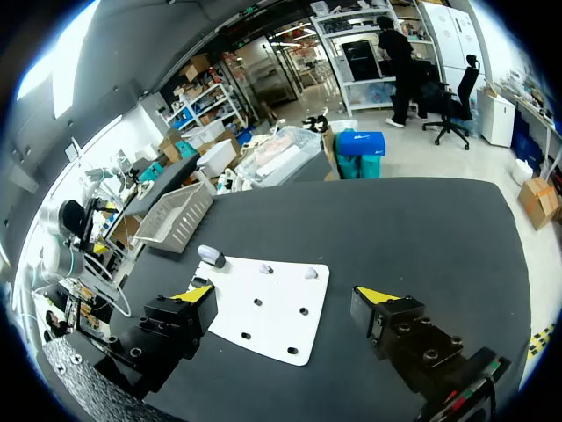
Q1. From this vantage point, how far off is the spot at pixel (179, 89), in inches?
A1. Somewhere near 108.9 inches.

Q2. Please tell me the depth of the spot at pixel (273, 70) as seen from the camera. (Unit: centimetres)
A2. Roughly 389.0 centimetres.

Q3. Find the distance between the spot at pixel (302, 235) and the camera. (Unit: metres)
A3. It's 0.350 metres away.

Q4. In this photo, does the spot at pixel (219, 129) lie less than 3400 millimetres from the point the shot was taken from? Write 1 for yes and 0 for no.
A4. 1

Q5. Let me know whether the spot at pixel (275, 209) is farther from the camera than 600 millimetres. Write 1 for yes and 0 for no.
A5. 0

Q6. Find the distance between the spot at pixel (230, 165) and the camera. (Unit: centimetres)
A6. Approximately 178.2 centimetres.

